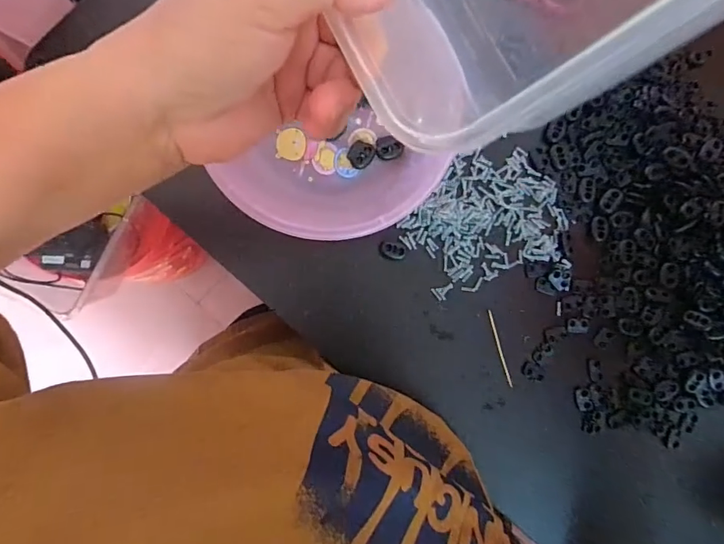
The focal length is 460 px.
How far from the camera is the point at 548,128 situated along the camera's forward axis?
384 mm

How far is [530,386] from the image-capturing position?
37.5cm

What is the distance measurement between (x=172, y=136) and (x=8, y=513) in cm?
14.2

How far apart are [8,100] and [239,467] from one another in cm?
17.4

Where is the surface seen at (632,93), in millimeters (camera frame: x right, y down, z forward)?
(222, -147, 380)

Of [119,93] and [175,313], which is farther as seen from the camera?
[175,313]

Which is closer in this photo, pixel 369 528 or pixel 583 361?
pixel 369 528

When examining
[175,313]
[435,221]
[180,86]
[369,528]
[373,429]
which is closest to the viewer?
[180,86]

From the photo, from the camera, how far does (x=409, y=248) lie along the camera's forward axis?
370mm

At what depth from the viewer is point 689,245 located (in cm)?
37.7

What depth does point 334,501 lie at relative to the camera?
0.733ft

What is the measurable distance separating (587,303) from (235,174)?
298 mm

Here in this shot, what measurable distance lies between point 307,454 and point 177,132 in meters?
0.158

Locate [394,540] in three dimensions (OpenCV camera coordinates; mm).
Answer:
(17, 140, 243)

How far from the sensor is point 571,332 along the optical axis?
378mm

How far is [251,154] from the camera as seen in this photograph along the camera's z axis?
35.3 centimetres

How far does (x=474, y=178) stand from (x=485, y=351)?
0.142m

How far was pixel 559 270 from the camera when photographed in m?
0.377

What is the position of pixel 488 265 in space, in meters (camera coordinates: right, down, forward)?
(0.103, -0.005, 0.375)

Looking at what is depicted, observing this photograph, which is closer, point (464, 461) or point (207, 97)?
point (207, 97)

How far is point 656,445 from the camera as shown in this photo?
14.87 inches

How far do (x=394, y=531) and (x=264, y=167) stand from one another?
0.258 meters

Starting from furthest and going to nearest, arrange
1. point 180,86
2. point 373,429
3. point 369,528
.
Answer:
point 373,429
point 369,528
point 180,86
